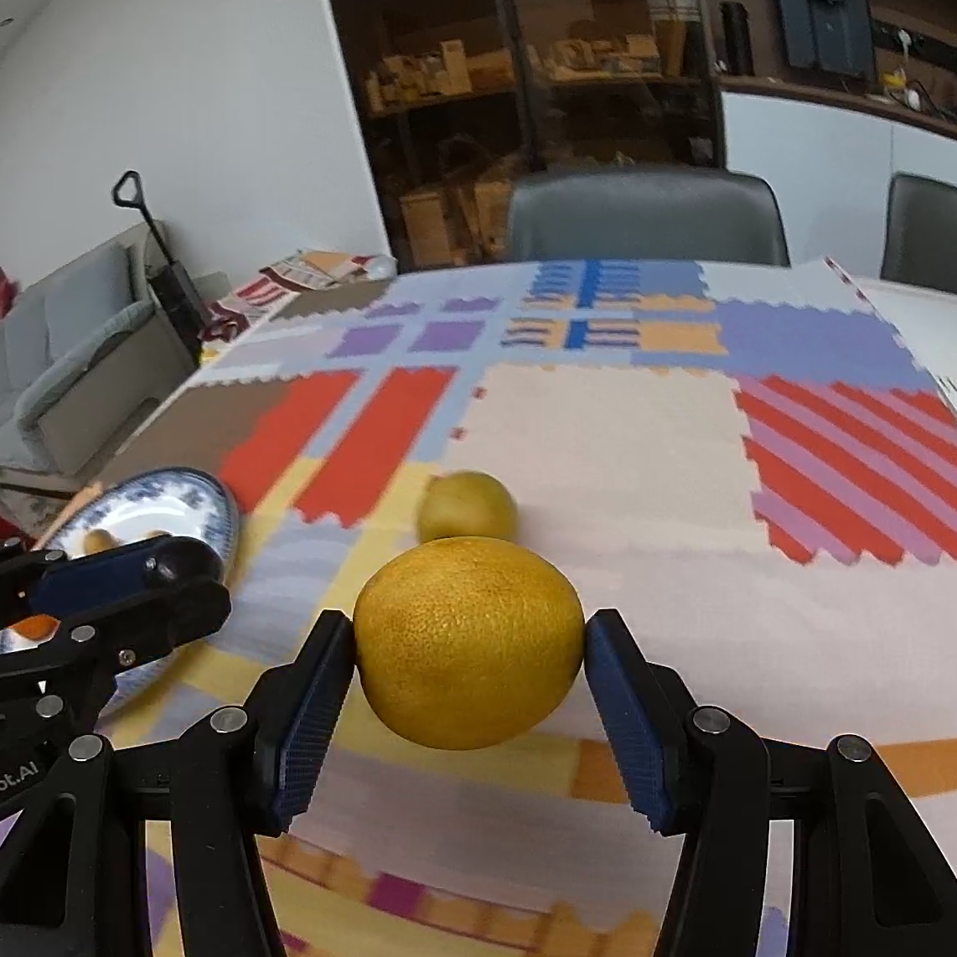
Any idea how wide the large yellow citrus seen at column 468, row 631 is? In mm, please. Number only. 49
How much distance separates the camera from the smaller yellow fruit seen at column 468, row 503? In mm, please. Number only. 223
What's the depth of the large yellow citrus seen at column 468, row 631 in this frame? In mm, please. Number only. 97
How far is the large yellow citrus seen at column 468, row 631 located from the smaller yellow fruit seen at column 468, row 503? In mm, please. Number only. 128
